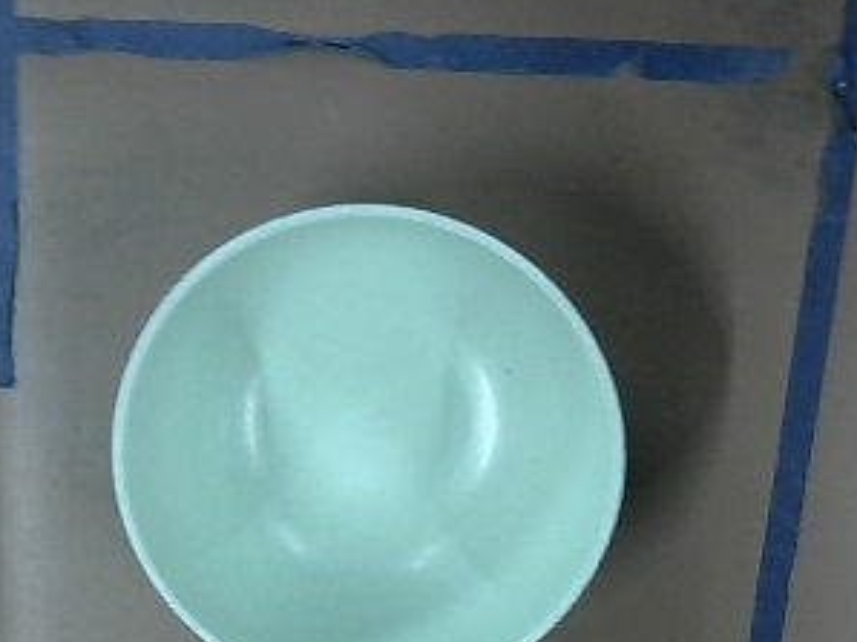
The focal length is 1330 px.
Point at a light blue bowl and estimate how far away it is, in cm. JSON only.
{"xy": [369, 430], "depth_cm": 39.8}
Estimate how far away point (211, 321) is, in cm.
36.5
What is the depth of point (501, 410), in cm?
39.0
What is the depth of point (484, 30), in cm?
36.6
